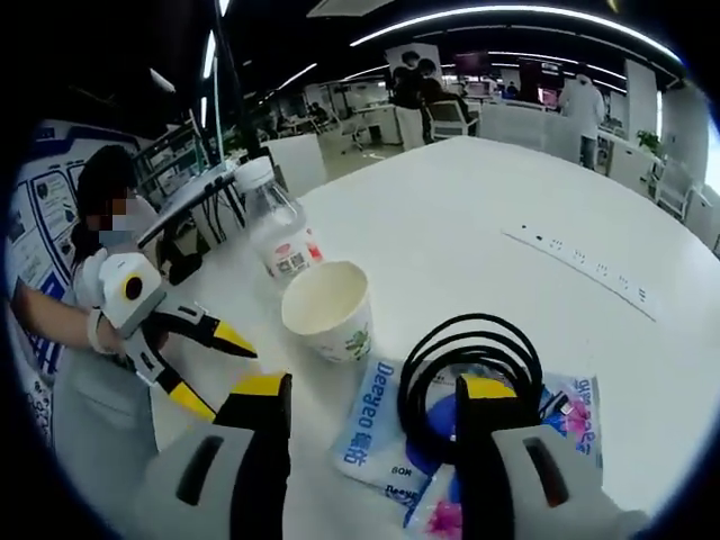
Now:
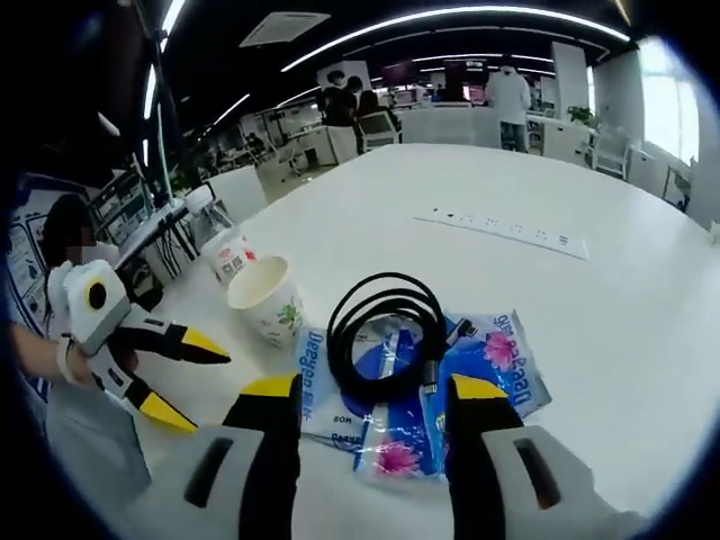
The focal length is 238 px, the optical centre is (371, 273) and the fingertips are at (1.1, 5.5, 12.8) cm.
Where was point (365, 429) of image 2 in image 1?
[425, 486]
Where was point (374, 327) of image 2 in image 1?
[454, 370]
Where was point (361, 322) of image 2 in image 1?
[443, 364]
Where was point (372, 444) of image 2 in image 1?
[430, 503]
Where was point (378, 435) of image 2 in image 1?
[438, 495]
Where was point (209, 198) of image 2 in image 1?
[268, 175]
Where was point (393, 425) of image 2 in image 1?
[456, 488]
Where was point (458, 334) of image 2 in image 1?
[554, 409]
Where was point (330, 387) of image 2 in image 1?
[393, 432]
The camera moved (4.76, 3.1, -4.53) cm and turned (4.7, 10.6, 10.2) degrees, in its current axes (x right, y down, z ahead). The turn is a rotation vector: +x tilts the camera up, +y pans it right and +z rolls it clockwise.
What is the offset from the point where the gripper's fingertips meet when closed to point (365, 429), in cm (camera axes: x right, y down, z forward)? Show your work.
Same point in image 1: (425, 486)
Lens distortion: too large to triangulate
Depth by eye: about 15.2 cm
Right of the camera: about -0.5 cm
Down from the camera: about 11.8 cm
From the fingertips = (right, down, depth) - fingertips = (-0.5, 11.8, 15.2) - (1.1, 5.5, 12.8) = (-1.6, 6.3, 2.4) cm
If I closed now, would that point be between the fingertips? no
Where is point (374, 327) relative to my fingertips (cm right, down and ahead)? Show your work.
Same point in image 1: (454, 370)
Lens distortion: too large to triangulate
Depth by eye: about 22.6 cm
Right of the camera = (x - centre x) * depth / focal length = (374 - 371) * 22.6 / 238 = 0.3 cm
Down from the camera = (y - centre y) * depth / focal length = (327 - 273) * 22.6 / 238 = 5.1 cm
From the fingertips = (right, down, depth) - fingertips = (0.3, 5.1, 22.6) - (1.1, 5.5, 12.8) = (-0.8, -0.4, 9.8) cm
If I closed now, would that point be between the fingertips? no
